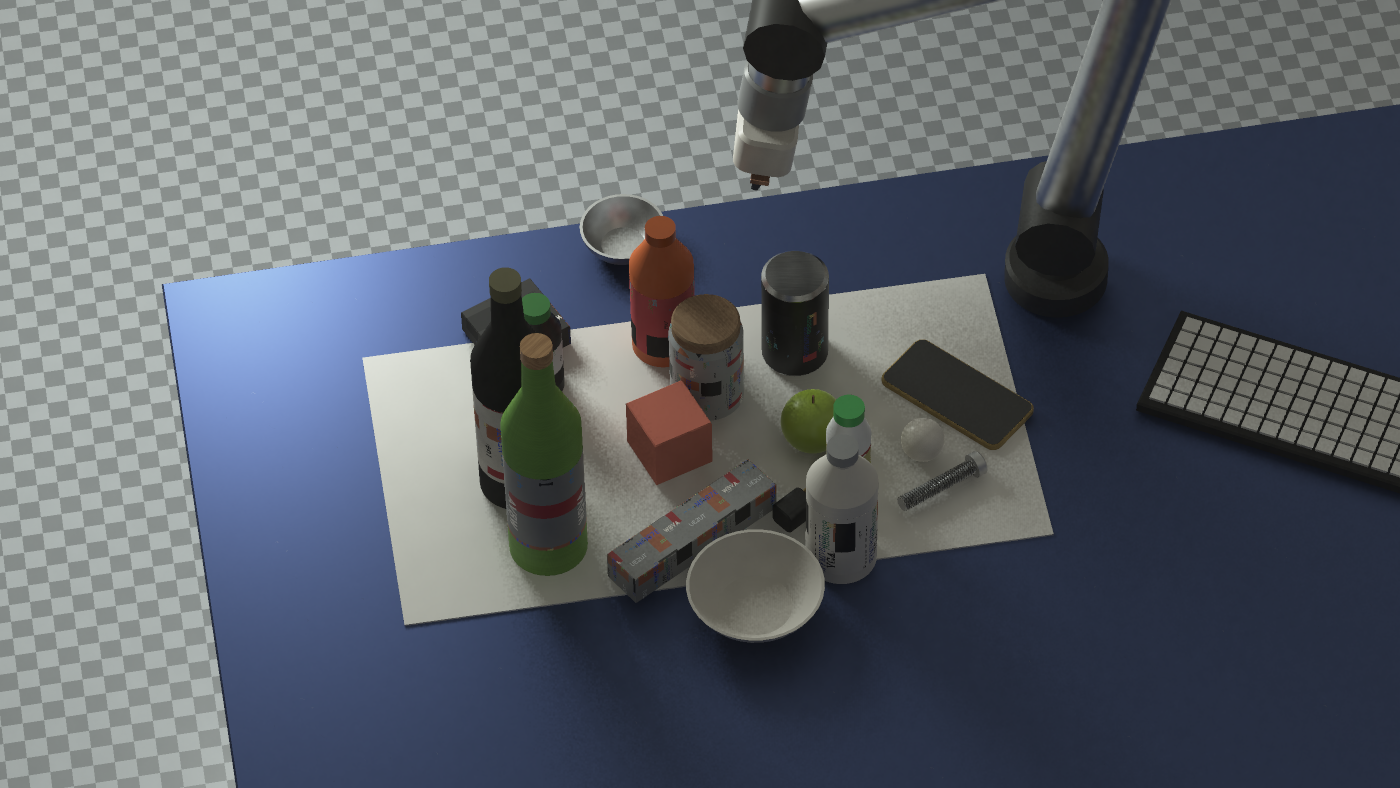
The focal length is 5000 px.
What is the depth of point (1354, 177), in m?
5.109
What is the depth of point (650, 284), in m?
4.867
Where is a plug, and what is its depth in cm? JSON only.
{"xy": [790, 510], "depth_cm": 481.3}
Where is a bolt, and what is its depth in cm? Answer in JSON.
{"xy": [944, 481], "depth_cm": 484.4}
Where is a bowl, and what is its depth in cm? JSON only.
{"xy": [755, 585], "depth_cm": 478.5}
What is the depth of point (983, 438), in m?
4.889
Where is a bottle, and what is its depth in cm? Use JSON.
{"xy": [543, 468], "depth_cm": 467.2}
